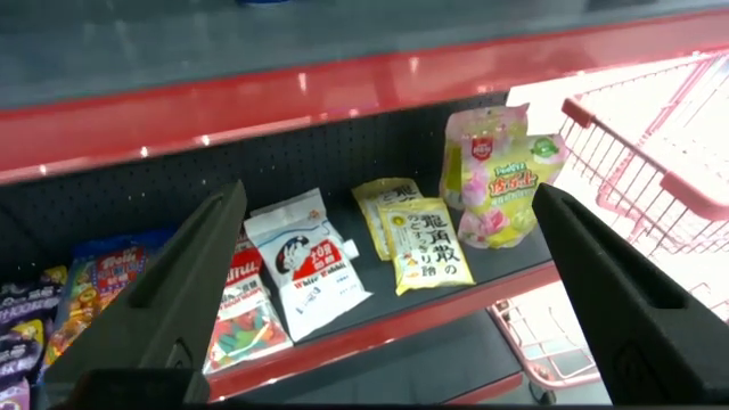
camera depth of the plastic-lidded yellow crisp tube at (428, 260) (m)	0.631
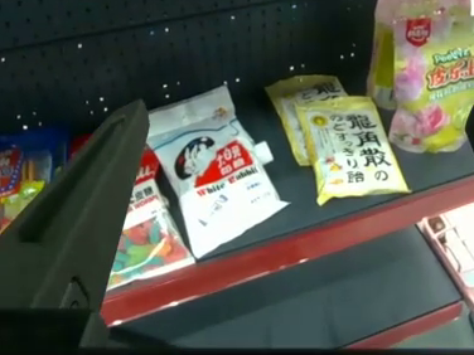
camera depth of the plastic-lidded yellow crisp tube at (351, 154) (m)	0.606
